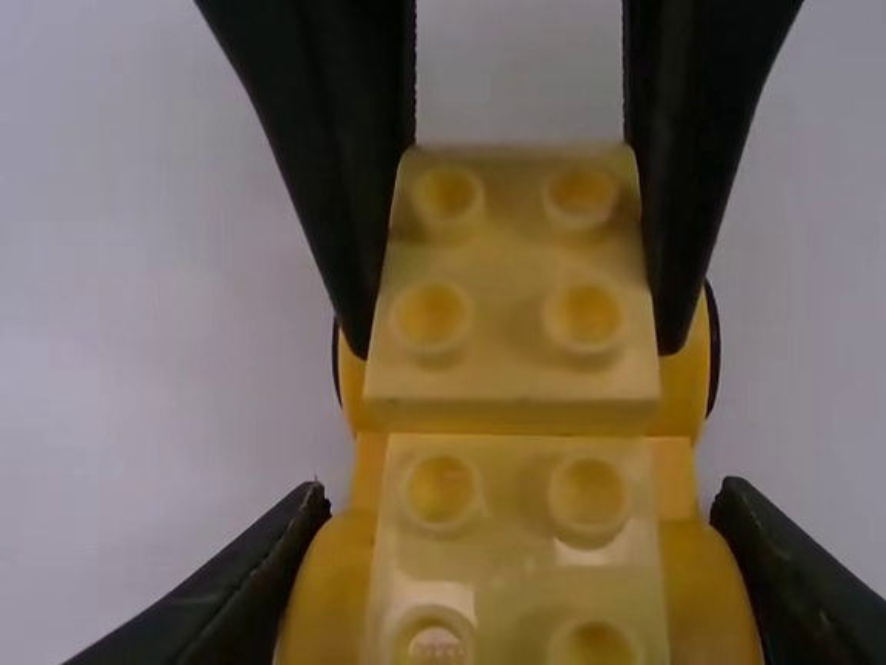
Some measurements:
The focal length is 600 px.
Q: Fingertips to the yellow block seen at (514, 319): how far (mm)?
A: Approx. 41 mm
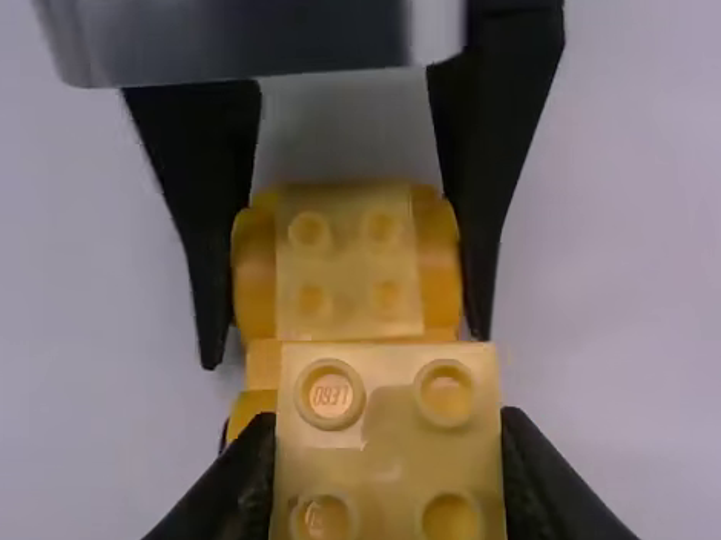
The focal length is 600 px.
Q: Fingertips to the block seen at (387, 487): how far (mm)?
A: Approx. 15 mm
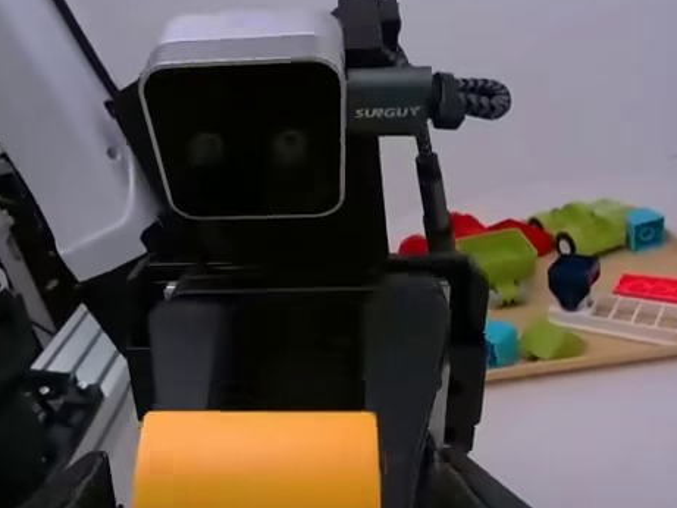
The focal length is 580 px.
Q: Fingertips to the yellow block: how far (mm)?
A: Approx. 24 mm
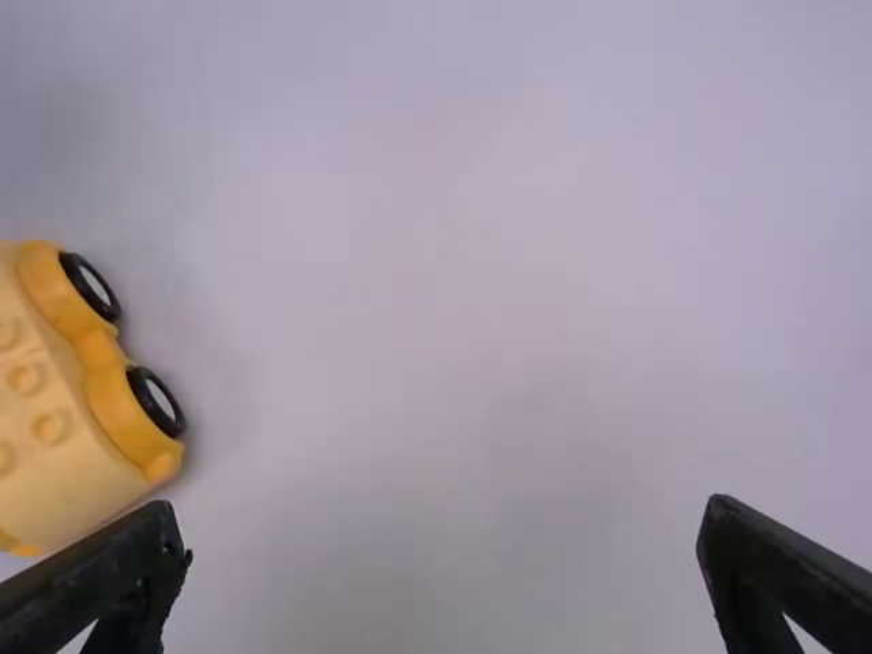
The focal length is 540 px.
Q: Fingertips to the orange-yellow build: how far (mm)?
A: Approx. 110 mm
